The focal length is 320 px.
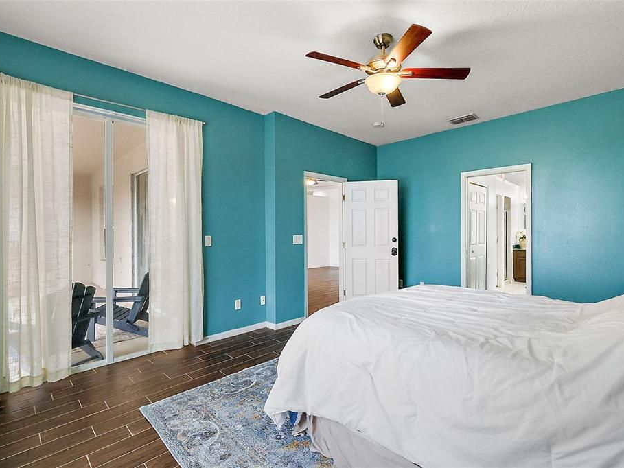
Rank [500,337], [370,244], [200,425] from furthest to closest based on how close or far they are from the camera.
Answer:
[370,244] → [200,425] → [500,337]

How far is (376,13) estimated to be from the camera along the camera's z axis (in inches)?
84.0

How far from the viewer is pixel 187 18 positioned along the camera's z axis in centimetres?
224

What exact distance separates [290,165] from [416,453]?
11.6 feet

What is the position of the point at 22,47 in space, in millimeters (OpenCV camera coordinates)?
(-2258, -1461, 2524)

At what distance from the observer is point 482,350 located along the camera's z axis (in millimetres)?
1313

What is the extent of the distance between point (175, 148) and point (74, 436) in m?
2.50

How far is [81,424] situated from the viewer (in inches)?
81.5

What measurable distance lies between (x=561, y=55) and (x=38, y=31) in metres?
4.19

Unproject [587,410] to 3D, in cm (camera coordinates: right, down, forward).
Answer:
(93, 59, 104)

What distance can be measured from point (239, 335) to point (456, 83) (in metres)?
3.68

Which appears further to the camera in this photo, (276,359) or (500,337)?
(276,359)

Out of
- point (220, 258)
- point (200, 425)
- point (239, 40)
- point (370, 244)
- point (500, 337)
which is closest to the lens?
point (500, 337)

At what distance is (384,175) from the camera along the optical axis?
551cm

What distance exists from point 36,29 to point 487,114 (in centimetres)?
463

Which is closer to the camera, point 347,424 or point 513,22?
point 347,424

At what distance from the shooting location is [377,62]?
220cm

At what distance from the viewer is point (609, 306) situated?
64.6 inches

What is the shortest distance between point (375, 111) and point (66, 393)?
13.5 feet

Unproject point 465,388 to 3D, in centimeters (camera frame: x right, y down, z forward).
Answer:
(61, 61, 124)

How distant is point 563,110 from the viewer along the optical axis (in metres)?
3.64

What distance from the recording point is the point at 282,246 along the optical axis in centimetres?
414

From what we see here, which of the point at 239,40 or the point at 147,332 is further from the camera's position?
the point at 147,332
